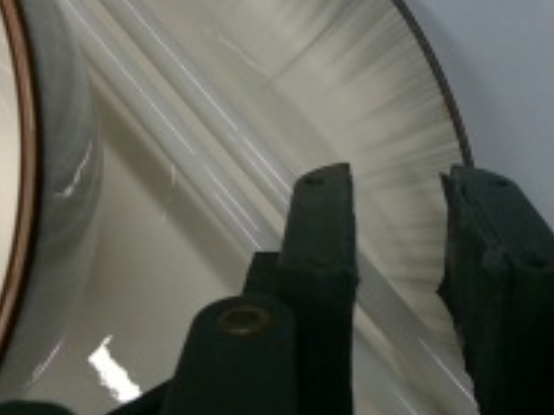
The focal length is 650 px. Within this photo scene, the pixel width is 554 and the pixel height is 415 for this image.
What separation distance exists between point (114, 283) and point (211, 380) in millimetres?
87

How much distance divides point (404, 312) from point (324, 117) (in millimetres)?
46

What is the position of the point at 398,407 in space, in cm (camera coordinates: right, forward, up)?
(2.0, 10.5, -3.3)

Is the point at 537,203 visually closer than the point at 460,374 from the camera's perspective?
No

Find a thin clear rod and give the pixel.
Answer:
(161, 114)

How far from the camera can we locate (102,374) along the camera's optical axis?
13.8cm

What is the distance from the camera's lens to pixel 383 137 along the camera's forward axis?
125 millimetres

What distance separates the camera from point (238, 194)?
126 mm

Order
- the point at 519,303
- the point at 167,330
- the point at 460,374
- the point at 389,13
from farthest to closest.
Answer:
1. the point at 167,330
2. the point at 389,13
3. the point at 460,374
4. the point at 519,303

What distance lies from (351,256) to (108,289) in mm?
82

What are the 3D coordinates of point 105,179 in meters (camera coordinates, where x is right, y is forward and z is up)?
(-0.037, 0.145, 0.006)

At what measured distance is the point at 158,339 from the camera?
0.14 meters

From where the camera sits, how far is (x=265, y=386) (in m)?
0.06

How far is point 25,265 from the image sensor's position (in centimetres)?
7.5

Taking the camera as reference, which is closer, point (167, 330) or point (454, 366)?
point (454, 366)

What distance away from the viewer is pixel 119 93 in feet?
0.41

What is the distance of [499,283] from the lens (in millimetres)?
74

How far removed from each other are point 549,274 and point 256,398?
0.04m
